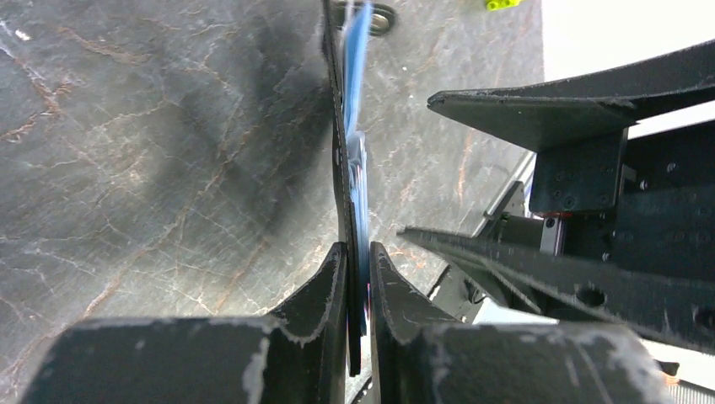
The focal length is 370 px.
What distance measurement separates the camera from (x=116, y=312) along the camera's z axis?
157 millimetres

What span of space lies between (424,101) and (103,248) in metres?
0.263

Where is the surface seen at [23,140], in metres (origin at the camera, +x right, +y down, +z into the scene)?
(-0.120, -0.022, 0.127)

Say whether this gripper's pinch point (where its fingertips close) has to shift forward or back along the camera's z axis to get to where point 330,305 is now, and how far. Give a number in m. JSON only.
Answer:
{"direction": "back", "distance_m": 0.066}

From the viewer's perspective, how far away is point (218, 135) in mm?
182

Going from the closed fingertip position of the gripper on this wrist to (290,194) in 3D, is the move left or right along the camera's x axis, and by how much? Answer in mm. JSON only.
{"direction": "left", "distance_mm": 43}

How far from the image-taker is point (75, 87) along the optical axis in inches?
5.37

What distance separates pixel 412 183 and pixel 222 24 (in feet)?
0.656

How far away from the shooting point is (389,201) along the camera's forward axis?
0.996ft

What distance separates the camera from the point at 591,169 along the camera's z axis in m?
0.179

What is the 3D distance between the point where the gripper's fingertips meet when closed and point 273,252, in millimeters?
87

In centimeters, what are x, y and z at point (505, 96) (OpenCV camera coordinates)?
(6.6, -4.9, 16.8)

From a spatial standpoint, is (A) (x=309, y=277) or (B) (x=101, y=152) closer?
(B) (x=101, y=152)

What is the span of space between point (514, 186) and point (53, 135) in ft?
1.710

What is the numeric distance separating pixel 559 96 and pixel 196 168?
17.1 centimetres

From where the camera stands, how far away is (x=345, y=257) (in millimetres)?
121

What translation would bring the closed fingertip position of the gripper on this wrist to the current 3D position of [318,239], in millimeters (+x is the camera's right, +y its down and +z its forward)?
(-28, 6, 96)

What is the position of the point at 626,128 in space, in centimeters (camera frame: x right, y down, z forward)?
(12.3, -3.5, 17.0)

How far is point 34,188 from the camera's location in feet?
0.430

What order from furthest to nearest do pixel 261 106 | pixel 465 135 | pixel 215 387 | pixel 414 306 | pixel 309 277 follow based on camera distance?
pixel 465 135, pixel 309 277, pixel 261 106, pixel 414 306, pixel 215 387

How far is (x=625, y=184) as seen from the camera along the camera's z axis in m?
0.167

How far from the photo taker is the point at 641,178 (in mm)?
166

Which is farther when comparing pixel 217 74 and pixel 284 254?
pixel 284 254

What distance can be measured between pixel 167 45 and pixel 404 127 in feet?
0.625

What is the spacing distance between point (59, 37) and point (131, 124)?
3.7 centimetres

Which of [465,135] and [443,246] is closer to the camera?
[443,246]

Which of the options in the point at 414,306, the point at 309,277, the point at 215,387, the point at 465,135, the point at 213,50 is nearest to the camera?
the point at 215,387
